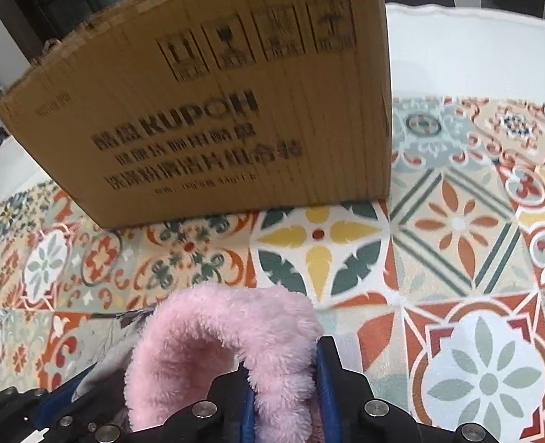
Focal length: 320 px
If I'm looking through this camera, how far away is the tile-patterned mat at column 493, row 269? About 15.7 cm
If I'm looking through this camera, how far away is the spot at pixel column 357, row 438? About 6.4 cm
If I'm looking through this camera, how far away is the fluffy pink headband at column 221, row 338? About 10.0 cm
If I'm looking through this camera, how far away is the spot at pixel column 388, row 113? About 14.7 cm
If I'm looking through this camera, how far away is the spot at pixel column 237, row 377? About 8.9 cm
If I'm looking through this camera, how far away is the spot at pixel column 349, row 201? About 21.1 cm
